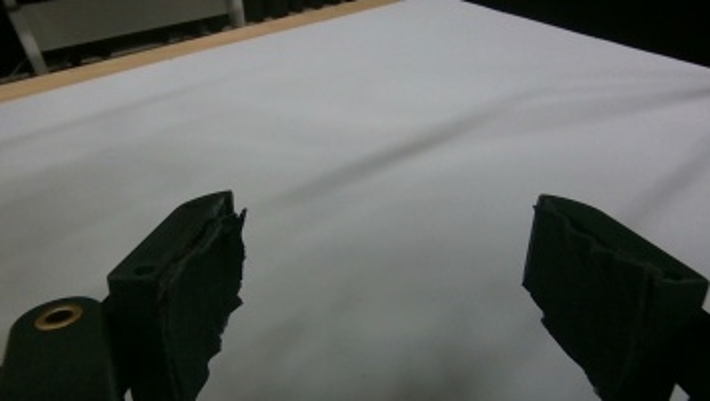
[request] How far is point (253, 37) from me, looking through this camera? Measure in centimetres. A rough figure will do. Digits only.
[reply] 52
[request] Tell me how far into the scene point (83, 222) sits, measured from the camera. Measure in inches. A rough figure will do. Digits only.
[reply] 10
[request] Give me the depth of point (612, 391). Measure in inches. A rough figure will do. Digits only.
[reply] 3
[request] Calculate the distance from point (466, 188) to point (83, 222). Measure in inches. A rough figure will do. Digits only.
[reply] 9
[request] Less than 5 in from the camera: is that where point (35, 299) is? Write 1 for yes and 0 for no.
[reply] 0
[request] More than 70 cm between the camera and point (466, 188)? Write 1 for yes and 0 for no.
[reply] 0
